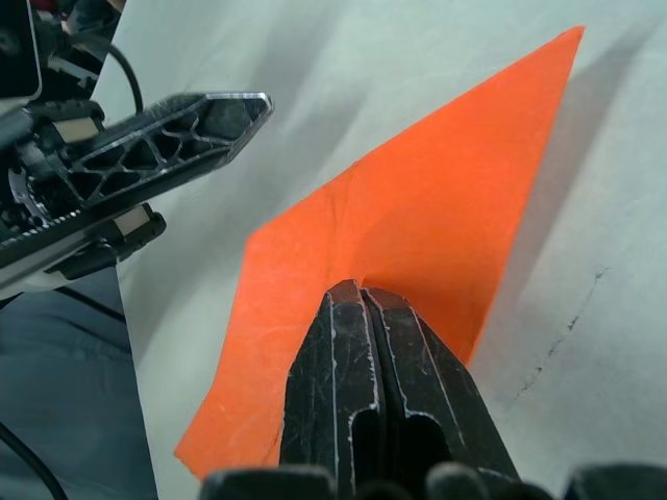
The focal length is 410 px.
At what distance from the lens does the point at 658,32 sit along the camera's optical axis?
94 mm

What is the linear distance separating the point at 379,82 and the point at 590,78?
78 mm

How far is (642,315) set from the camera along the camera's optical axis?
0.09 metres

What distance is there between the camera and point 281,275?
0.455 ft

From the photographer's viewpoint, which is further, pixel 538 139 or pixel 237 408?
pixel 237 408

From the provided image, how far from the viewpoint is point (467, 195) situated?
0.326 feet

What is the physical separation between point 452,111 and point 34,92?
149mm

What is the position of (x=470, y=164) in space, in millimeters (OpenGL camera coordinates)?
(34, 21, -100)

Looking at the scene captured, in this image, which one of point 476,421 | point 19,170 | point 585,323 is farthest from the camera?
point 19,170

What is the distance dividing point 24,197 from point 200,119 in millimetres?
62

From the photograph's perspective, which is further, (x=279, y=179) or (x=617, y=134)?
(x=279, y=179)

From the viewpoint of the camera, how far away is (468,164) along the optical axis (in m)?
0.10

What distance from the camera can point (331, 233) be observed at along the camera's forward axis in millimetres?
130

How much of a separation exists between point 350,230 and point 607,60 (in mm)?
79

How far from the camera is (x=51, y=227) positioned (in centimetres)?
12.6

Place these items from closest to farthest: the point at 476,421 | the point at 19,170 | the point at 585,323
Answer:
the point at 476,421, the point at 585,323, the point at 19,170

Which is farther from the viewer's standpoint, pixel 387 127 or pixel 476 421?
pixel 387 127

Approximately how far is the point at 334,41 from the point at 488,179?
0.407 ft

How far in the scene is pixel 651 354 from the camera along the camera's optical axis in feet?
0.27

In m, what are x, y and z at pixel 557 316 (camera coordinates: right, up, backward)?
(0.053, -0.016, -0.095)

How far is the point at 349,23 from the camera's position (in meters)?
0.18

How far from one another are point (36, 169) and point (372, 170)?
0.11 meters

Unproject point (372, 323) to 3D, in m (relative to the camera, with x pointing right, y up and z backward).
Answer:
(0.007, -0.013, -0.073)
